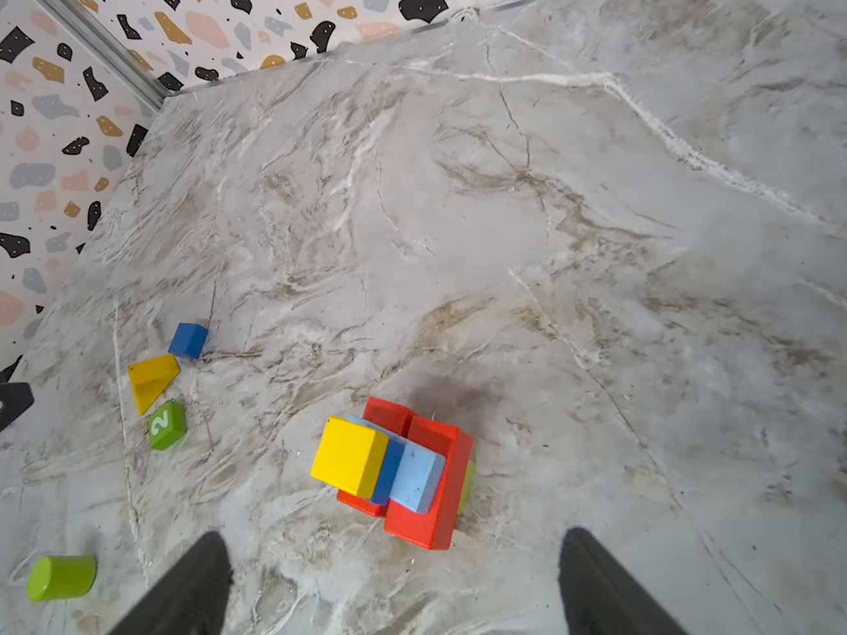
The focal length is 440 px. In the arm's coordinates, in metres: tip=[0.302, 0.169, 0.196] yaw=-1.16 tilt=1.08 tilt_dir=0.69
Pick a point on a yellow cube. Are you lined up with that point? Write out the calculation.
Yellow cube: at (354, 446)
Going straight down, the gripper lands at: (546, 573)
Error right in the image ≈ -0.066 m
Error up in the image ≈ 0.049 m
Image right, in the arm's axes = (cos(yaw), sin(yaw)) = (cos(-1.16), sin(-1.16)) = (0.399, -0.917)
Image up, in the arm's axes = (-sin(yaw), cos(yaw)) = (0.917, 0.399)
Move = error right × image right + error up × image up = -0.066 × (0.399, -0.917) + 0.049 × (0.917, 0.399) = (0.019, 0.080) m
New position = tip + move = (0.302, 0.169) + (0.019, 0.080) = (0.321, 0.249) m
Distance to move = √(0.019² + 0.080²) = 0.082 m
Lined up (within 0.02 m)? 0.082 ≥ 0.02, so no
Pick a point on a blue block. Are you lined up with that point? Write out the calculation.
Blue block: at (419, 473)
Going straight down, the gripper lands at: (546, 573)
Error right in the image ≈ -0.045 m
Error up in the image ≈ 0.041 m
Image right, in the arm's axes = (cos(yaw), sin(yaw)) = (cos(-1.16), sin(-1.16)) = (0.399, -0.917)
Image up, in the arm's axes = (-sin(yaw), cos(yaw)) = (0.917, 0.399)
Move = error right × image right + error up × image up = -0.045 × (0.399, -0.917) + 0.041 × (0.917, 0.399) = (0.020, 0.058) m
New position = tip + move = (0.302, 0.169) + (0.020, 0.058) = (0.322, 0.227) m
Distance to move = √(0.020² + 0.058²) = 0.061 m
Lined up (within 0.02 m)? 0.061 ≥ 0.02, so no
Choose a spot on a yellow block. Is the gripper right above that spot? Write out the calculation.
Yellow block: at (151, 376)
Going straight down, the gripper lands at: (546, 573)
Error right in the image ≈ -0.342 m
Error up in the image ≈ 0.161 m
Image right, in the arm's axes = (cos(yaw), sin(yaw)) = (cos(-1.16), sin(-1.16)) = (0.399, -0.917)
Image up, in the arm's axes = (-sin(yaw), cos(yaw)) = (0.917, 0.399)
Move = error right × image right + error up × image up = -0.342 × (0.399, -0.917) + 0.161 × (0.917, 0.399) = (0.011, 0.378) m
New position = tip + move = (0.302, 0.169) + (0.011, 0.378) = (0.313, 0.547) m
Distance to move = √(0.011² + 0.378²) = 0.378 m
Lined up (within 0.02 m)? 0.378 ≥ 0.02, so no
